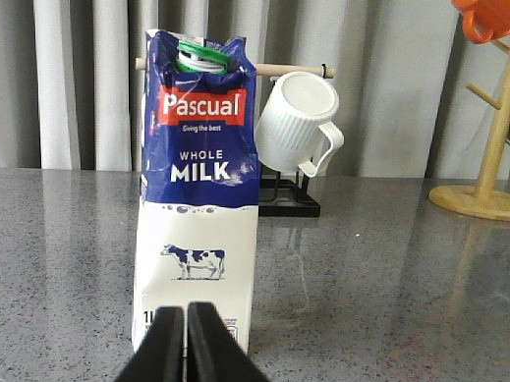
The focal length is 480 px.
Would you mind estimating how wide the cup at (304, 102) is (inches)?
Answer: approximately 3.9 in
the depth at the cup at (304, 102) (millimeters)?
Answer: approximately 533 mm
